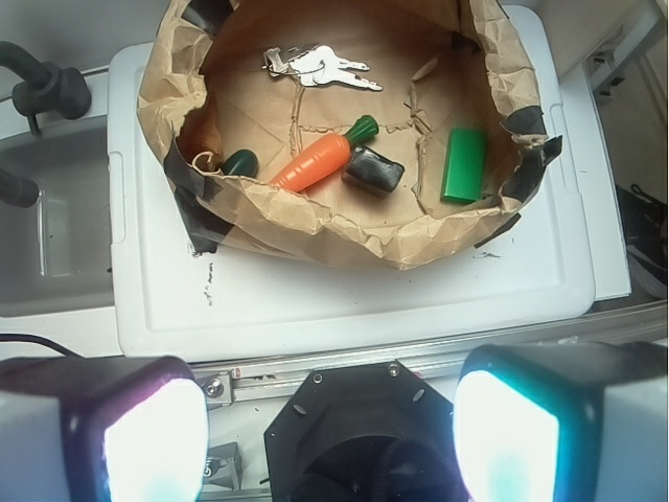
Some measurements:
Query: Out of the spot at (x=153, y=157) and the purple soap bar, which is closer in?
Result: This image doesn't seem to have a purple soap bar in it.
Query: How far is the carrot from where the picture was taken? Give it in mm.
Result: About 276 millimetres
